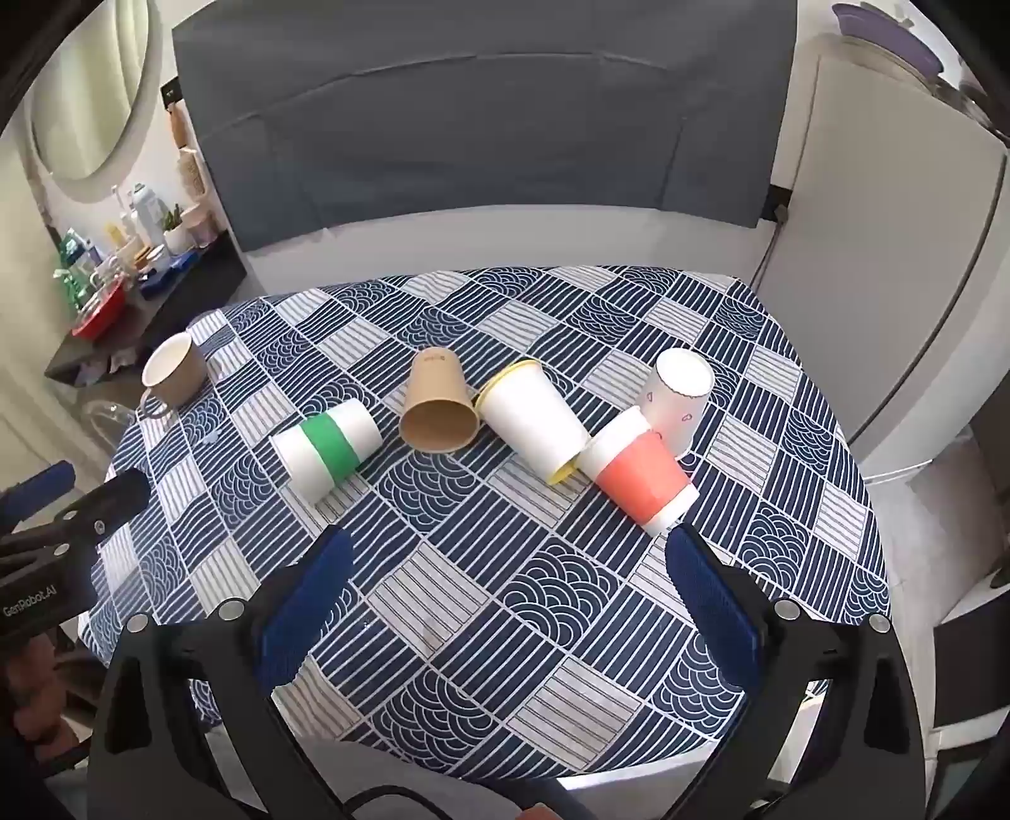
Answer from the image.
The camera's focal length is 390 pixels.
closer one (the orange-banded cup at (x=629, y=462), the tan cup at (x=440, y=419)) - the orange-banded cup
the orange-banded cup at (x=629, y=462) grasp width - 6 centimetres
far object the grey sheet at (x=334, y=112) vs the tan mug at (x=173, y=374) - the grey sheet
